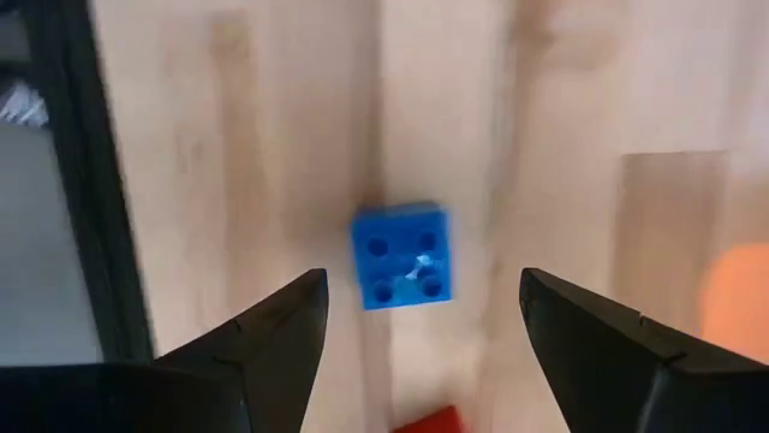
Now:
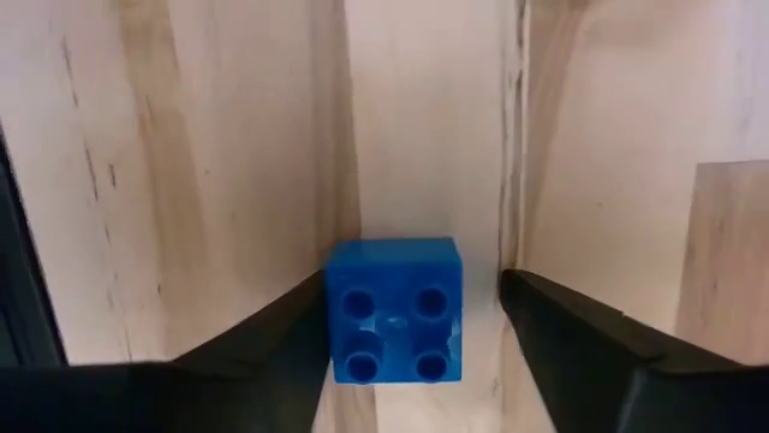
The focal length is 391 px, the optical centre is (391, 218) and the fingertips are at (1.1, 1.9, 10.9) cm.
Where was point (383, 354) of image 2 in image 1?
[396, 282]
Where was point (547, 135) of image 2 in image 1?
[520, 134]
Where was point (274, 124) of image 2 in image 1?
[323, 117]
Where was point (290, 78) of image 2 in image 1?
[337, 86]
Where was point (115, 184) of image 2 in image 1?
[198, 161]
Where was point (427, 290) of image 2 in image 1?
[426, 233]
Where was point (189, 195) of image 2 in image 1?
[255, 171]
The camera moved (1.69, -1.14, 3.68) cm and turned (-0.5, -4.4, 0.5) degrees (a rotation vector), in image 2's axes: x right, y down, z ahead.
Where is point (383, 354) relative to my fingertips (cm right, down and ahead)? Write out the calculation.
Same point in image 1: (396, 282)
Lens distortion: small
Corrected for the turn = (396, 282) rotated by (0.5, 4.4, -0.5) degrees = (427, 279)
Parallax in y = 279 - 354 = -75 px
Pixels from centre = 279 - 218 = 61 px
Depth = (focal length * move down - pixels from centre * move ahead) / parallax = (391 * (-1.14) - 61 * 3.68) / (-75) = (-445.74 - 224.48) / (-75) = -670.22 / (-75) = 8.9 cm
Right of the camera = (x - centre x) * depth / focal length = (383 - 391) * 8.9 / 391 = -0.2 cm
Down from the camera = (y - centre y) * depth / focal length = (354 - 218) * 8.9 / 391 = 3.1 cm
Offset = (right, down, depth) - fingertips = (-0.2, 3.1, 8.9) - (1.1, 1.9, 10.9) = (-1.3, 1.2, -2.0) cm
Is that point where the fingertips would close? yes
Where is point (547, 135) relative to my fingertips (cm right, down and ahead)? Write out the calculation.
Same point in image 1: (520, 134)
Lens distortion: small
Corrected for the turn = (520, 134) rotated by (0.5, 4.4, -0.5) degrees = (554, 127)
Parallax in y = 127 - 135 = -8 px, too small to triangulate
Depth by eye ≈ 9.7 cm
Right of the camera = (x - centre x) * depth / focal length = (547 - 391) * 9.7 / 391 = 3.9 cm
Down from the camera = (y - centre y) * depth / focal length = (135 - 218) * 9.7 / 391 = -2.1 cm
Offset = (right, down, depth) - fingertips = (3.9, -2.1, 9.7) - (1.1, 1.9, 10.9) = (2.8, -4.0, -1.2) cm
Is that point where the fingertips would close? no
